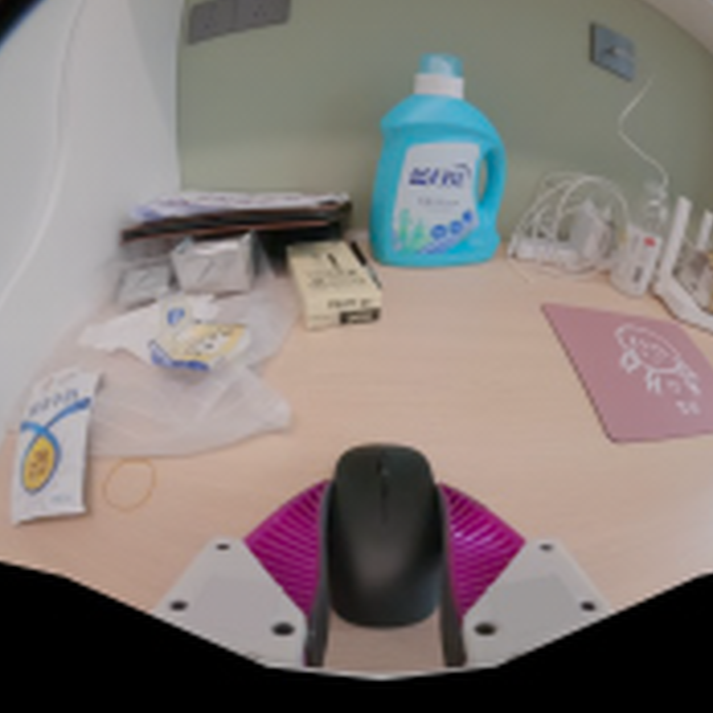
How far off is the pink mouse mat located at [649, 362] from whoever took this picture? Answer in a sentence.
The camera sees the pink mouse mat located at [649, 362] at a depth of 0.295m.
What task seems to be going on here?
A gripper is moving a computer mouse, perhaps to place it on the pink mat.
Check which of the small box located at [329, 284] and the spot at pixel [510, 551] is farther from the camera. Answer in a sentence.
Between the small box located at [329, 284] and the spot at pixel [510, 551], the object deeper in the scene is the small box located at [329, 284].
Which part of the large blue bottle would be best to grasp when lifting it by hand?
Handle
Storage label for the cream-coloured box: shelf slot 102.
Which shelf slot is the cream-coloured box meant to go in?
It should go in shelf slot 102.
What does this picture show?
A gripper holds a black computer mouse over a light wooden desk with a blue bottle, a pink mat, small boxes, plastic packaging and white cables.
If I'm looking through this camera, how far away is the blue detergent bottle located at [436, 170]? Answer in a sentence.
Along the camera's viewing axis, the blue detergent bottle located at [436, 170] is 0.362m out.
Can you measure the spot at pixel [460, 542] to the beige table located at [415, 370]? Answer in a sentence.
The direct distance between the spot at pixel [460, 542] and the beige table located at [415, 370] works out to 0.193m.
